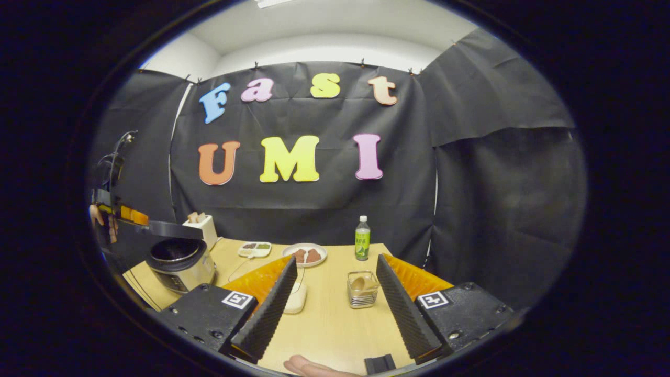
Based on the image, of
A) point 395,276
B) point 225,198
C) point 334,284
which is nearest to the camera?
point 395,276

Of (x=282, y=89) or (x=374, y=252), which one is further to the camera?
(x=282, y=89)

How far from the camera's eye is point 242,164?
0.904 meters

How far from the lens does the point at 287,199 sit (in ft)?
3.163

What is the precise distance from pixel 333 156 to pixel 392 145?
1.256 ft

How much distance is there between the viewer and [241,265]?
21.92 inches

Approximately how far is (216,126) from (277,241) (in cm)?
95.3

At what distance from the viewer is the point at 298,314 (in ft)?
1.085

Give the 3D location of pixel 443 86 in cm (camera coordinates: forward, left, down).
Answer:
(69.4, -70.2, -77.8)

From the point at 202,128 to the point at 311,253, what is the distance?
1149mm

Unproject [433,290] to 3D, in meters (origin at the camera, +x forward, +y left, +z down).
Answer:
(0.074, -0.062, 0.070)

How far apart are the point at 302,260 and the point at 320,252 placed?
11.1cm

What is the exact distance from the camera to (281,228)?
0.958 metres

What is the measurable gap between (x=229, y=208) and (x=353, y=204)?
76.6 centimetres

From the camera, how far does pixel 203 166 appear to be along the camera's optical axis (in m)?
0.824

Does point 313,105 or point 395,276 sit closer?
point 395,276

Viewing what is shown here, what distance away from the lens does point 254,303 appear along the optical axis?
6.2 cm

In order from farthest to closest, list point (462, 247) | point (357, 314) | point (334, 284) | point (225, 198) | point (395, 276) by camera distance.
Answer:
point (225, 198) → point (462, 247) → point (334, 284) → point (357, 314) → point (395, 276)

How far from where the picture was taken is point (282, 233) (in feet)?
3.149

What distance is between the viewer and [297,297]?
0.381 metres

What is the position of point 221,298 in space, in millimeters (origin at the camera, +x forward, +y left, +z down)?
(56, 61, 64)

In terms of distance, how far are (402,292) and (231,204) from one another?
41.47 inches

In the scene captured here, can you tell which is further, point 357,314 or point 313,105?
point 313,105
